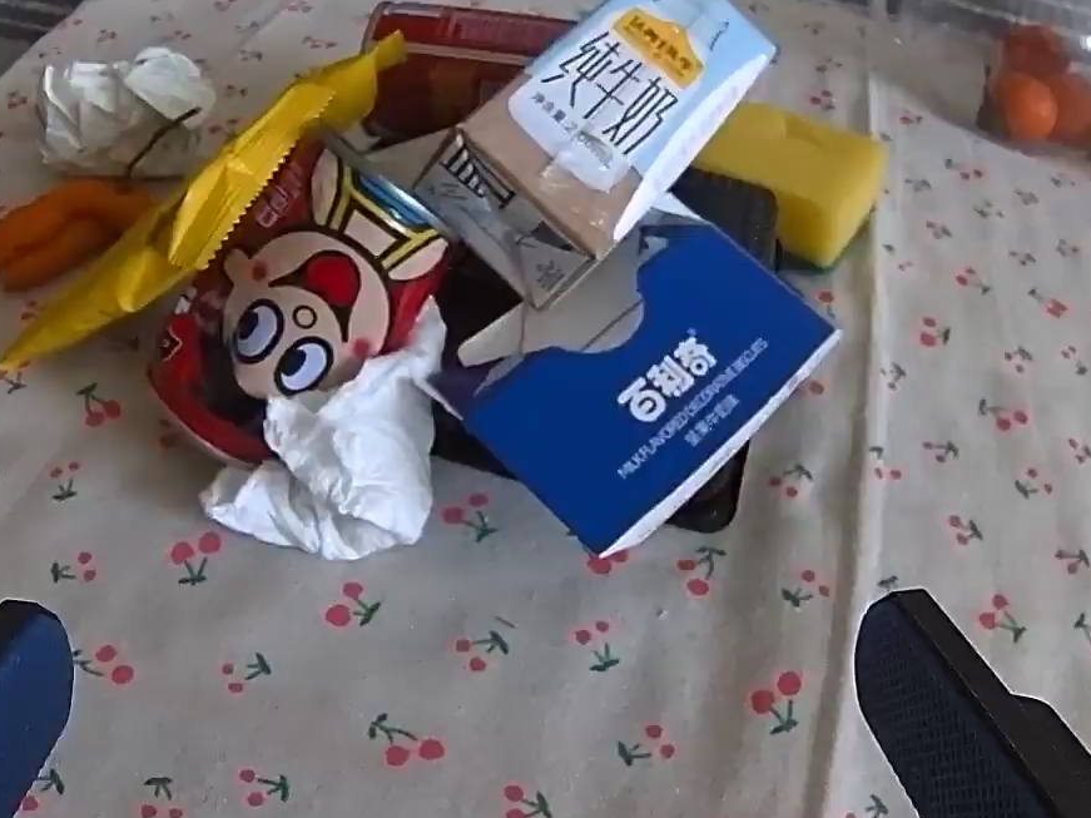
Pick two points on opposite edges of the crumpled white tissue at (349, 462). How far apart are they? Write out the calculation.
Real size ≈ 4.4 cm
Edge pixels: (309, 394), (399, 546)
Size in the image = √((399 - 309)² + (546 - 394)²) = 177 px
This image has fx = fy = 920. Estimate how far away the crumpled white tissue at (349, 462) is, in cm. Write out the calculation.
Depth = focal length · real size / size in the image = 920 · 4.4 / 177 = 22.9 cm
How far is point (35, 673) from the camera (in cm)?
9.2
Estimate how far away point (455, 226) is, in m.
0.231
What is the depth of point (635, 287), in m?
0.227
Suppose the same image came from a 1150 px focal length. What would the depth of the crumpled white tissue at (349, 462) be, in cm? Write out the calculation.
Depth = focal length · real size / size in the image = 1150 · 4.4 / 177 = 28.6 cm
